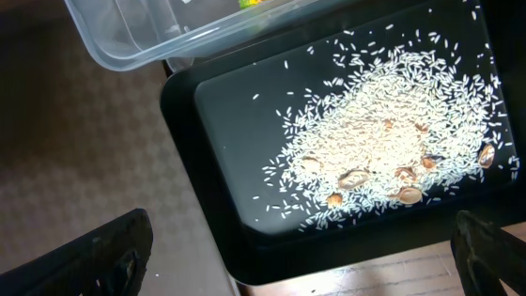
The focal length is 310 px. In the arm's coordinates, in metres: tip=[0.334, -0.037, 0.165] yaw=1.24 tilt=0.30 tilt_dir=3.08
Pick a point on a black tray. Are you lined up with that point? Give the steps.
Black tray: at (270, 254)
Where the gripper would land: (315, 137)
Error right in the picture ≈ -0.042 m
Error up in the picture ≈ -0.112 m
Picture right, in the arm's axes = (cos(yaw), sin(yaw)) = (cos(1.24), sin(1.24)) = (0.325, 0.946)
Picture up, in the arm's axes = (-sin(yaw), cos(yaw)) = (-0.946, 0.325)
Move = error right × picture right + error up × picture up = -0.042 × (0.325, 0.946) + (-0.112) × (-0.946, 0.325) = (0.092, -0.076) m
Goal = tip + move = (0.334, -0.037) + (0.092, -0.076) = (0.426, -0.113) m
Length of the move = √(0.092² + (-0.076)²) = 0.119 m
Lined up (within 0.02 m)? 0.119 ≥ 0.02, so no
